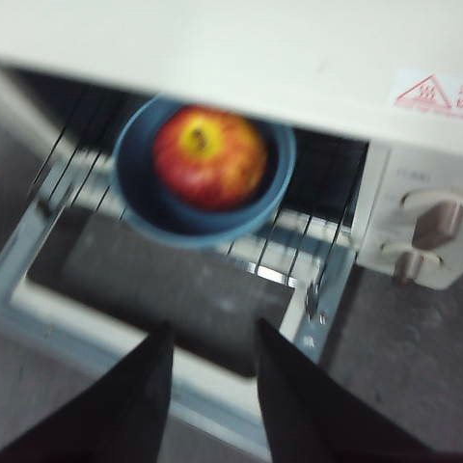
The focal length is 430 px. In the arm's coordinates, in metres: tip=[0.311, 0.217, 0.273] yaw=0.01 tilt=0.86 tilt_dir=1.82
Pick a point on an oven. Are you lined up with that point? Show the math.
Oven: pixel (400, 190)
Spot straight below the gripper: (294, 405)
Error right in the picture ≈ 0.072 m
Error up in the picture ≈ 0.085 m
Picture right, in the arm's axes = (cos(yaw), sin(yaw)) = (cos(0.01), sin(0.01)) = (1.000, 0.010)
Picture up, in the arm's axes = (-sin(yaw), cos(yaw)) = (-0.010, 1.000)
Move = error right * picture right + error up * picture up = 0.072 * (1.000, 0.010) + 0.085 * (-0.010, 1.000) = (0.071, 0.086) m
New position = tip + move = (0.311, 0.217) + (0.071, 0.086) = (0.382, 0.303) m
Distance to move = sqrt(0.071^2 + 0.086^2) = 0.112 m
Lined up (within 0.02 m)? 0.112 >= 0.02, so no
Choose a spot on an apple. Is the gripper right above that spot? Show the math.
Apple: pixel (209, 153)
Spot straight below the gripper: (294, 405)
Error right in the picture ≈ -0.029 m
Error up in the picture ≈ 0.133 m
Picture right, in the arm's axes = (cos(yaw), sin(yaw)) = (cos(0.01), sin(0.01)) = (1.000, 0.010)
Picture up, in the arm's axes = (-sin(yaw), cos(yaw)) = (-0.010, 1.000)
Move = error right * picture right + error up * picture up = -0.029 * (1.000, 0.010) + 0.133 * (-0.010, 1.000) = (-0.030, 0.133) m
New position = tip + move = (0.311, 0.217) + (-0.030, 0.133) = (0.281, 0.350) m
Distance to move = sqrt((-0.030)^2 + 0.133^2) = 0.136 m
Lined up (within 0.02 m)? 0.136 >= 0.02, so no
